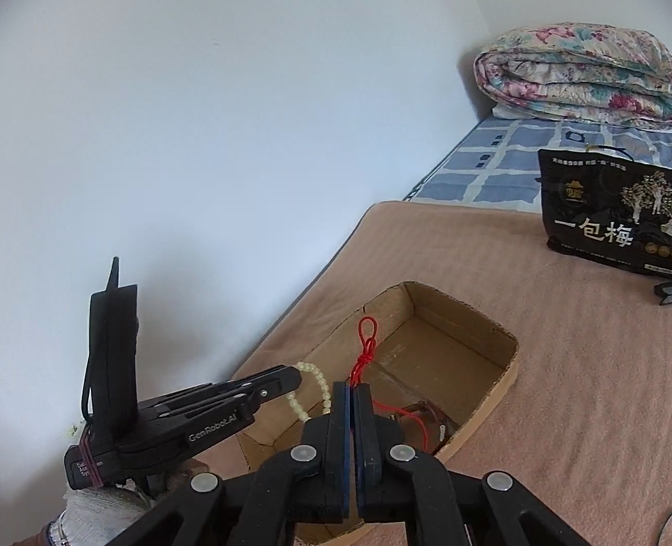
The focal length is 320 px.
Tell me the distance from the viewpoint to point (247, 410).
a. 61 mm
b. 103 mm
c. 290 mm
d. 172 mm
d
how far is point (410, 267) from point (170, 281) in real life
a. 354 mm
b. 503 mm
a
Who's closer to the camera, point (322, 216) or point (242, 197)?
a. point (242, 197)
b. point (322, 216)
a
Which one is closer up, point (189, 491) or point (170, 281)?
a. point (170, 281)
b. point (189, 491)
b
